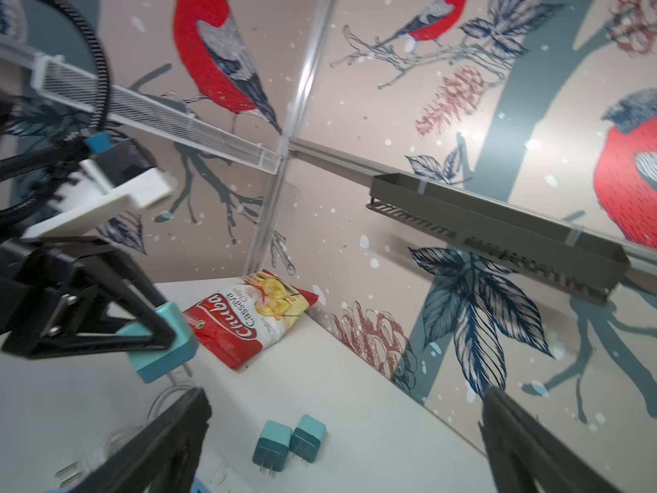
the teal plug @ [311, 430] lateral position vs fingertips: left by 5 centimetres
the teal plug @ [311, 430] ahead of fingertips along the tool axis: 18 centimetres
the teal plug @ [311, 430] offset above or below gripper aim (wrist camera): down by 32 centimetres
